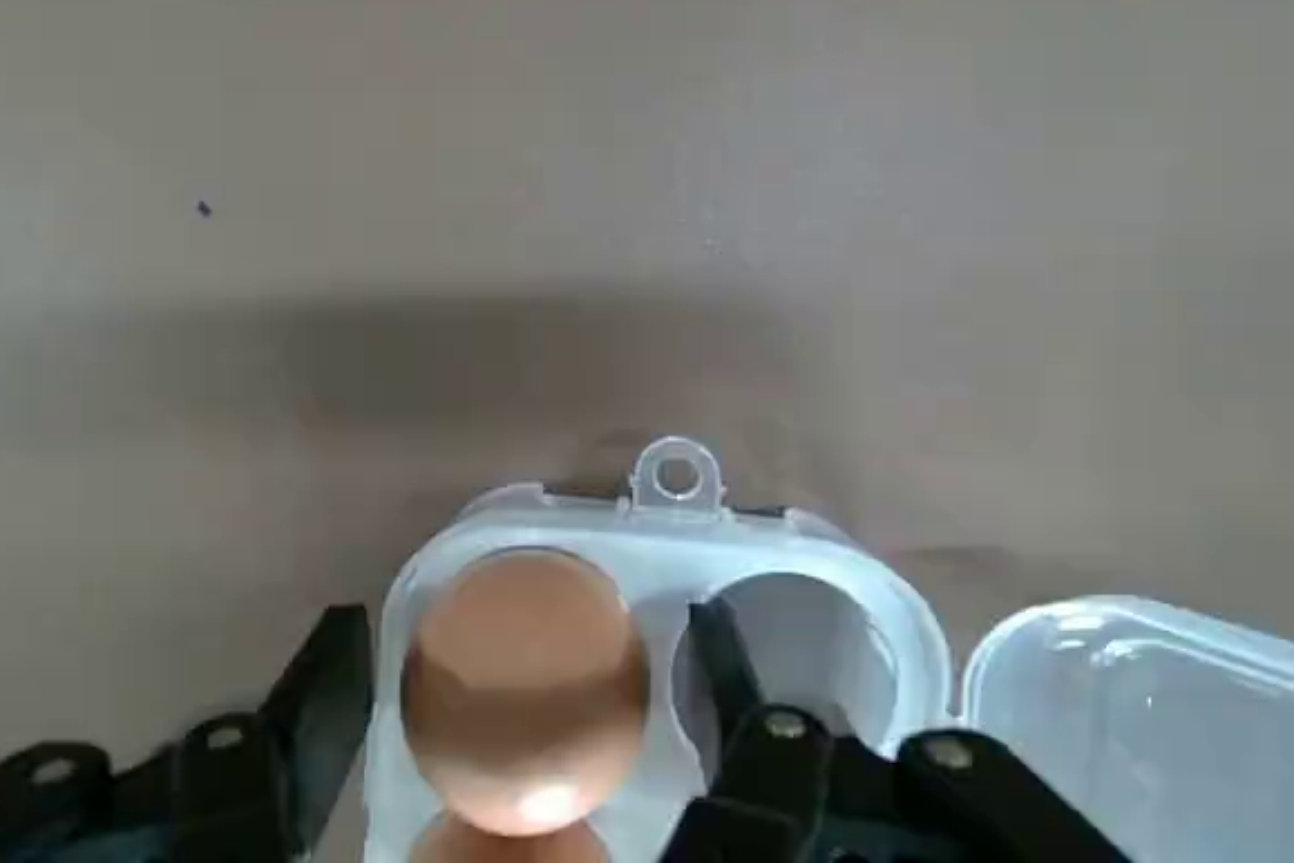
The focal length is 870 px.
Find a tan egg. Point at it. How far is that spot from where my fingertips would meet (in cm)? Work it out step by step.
Where the fingertips would meet: pixel (534, 633), depth ~ 15.6 cm
Tan egg: pixel (526, 667), depth ~ 13.8 cm
Ahead = object depth - fingertip depth = 13.8 - 15.6 = -1.8 cm
Right of the fingertips ~ 0.0 cm
Down from the fingertips ~ -0.1 cm
Distance = sqrt(ahead**2 + right**2 + down**2) = sqrt((-1.8)**2 + 0.0**2 + (-0.1)**2) = 1.8 cm
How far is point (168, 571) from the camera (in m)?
0.191
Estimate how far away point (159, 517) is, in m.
0.191
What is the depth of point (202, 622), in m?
0.192
